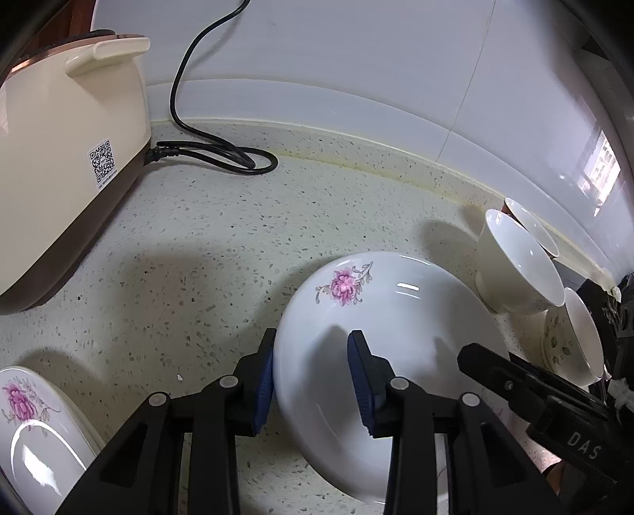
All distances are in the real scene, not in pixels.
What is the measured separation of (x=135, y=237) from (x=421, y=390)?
21.0 centimetres

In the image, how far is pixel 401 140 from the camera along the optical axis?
269 mm

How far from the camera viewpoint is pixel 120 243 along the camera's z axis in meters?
0.150

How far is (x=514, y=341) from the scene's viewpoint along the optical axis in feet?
0.533

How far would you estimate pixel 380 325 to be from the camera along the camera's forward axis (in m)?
0.146

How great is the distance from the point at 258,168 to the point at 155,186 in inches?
4.55

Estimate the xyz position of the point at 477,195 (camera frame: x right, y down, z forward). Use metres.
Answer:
(0.253, -0.117, 0.303)

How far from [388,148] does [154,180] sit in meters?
0.280

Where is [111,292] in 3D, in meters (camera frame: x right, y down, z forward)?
(-0.137, 0.014, 0.124)

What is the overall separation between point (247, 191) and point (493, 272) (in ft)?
0.748

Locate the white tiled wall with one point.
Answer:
(357, 60)

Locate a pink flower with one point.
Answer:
(20,402)

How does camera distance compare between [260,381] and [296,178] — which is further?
[296,178]

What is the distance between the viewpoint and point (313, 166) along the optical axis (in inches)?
10.85

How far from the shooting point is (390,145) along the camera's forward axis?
0.276 m

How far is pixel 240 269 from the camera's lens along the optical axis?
159mm

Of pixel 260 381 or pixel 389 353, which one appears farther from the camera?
pixel 389 353

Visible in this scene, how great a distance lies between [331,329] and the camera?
137mm

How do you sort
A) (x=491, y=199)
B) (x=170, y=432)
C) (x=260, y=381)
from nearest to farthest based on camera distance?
1. (x=170, y=432)
2. (x=260, y=381)
3. (x=491, y=199)

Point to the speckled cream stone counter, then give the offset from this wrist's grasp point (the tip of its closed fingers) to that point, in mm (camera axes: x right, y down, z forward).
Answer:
[222, 238], offset (-68, -60, 43)
